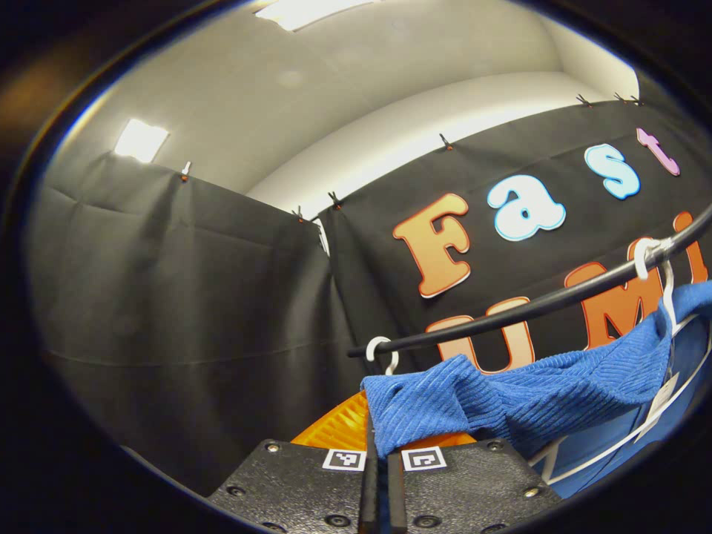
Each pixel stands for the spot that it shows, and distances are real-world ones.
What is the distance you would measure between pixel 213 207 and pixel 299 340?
537 millimetres

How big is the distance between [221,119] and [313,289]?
1.62m

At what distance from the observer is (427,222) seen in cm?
75.8

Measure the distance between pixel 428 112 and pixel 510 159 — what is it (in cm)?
89.7

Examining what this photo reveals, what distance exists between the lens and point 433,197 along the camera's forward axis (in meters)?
0.76

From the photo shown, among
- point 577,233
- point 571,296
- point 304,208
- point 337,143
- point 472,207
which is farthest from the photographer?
point 337,143

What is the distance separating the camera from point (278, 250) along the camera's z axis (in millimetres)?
807

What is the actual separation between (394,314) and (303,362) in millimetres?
349

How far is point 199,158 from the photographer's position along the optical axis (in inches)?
55.96

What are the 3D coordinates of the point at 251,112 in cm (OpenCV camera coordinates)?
(-82.9, -129.0, 127.2)

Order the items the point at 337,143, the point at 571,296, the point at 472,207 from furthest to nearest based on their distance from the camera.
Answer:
the point at 337,143 > the point at 472,207 > the point at 571,296

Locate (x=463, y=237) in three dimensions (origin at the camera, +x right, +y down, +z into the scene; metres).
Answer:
(0.328, -0.104, 0.667)

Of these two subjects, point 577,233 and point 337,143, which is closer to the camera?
point 577,233

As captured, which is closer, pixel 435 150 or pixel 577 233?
pixel 577 233

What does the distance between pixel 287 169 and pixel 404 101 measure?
120.2cm

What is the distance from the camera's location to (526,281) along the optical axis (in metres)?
0.52

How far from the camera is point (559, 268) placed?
0.46m

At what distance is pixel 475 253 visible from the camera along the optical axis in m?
0.63

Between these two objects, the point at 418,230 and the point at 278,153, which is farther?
the point at 278,153

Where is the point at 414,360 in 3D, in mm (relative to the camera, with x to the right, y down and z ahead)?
(190, 355, 719)

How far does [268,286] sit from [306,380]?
1.113ft

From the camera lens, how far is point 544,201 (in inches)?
20.38

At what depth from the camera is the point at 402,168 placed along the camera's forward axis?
2.857 feet
